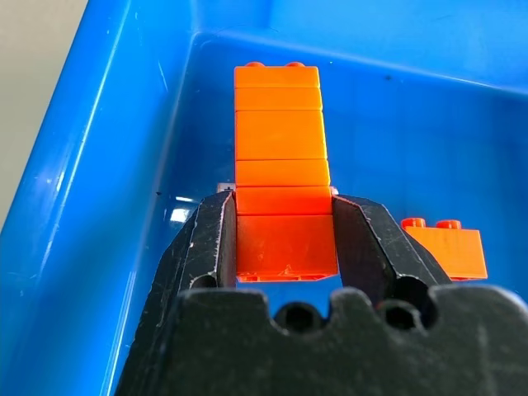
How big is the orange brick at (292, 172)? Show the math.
True size ≈ 3.0 cm
Edge pixels: (236, 173), (328, 172)
Apparent size = √((328 − 236)² + (173 − 172)²) = 92 px
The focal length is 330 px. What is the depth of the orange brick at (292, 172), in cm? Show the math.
Distance from the camera = focal length × true size / apparent size = 330 × 3.0 / 92 = 10.8 cm
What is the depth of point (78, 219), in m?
0.074
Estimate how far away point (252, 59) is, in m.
0.141
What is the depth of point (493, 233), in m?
0.138
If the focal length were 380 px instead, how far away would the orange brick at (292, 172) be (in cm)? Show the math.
Distance from the camera = focal length × true size / apparent size = 380 × 3.0 / 92 = 12.4 cm
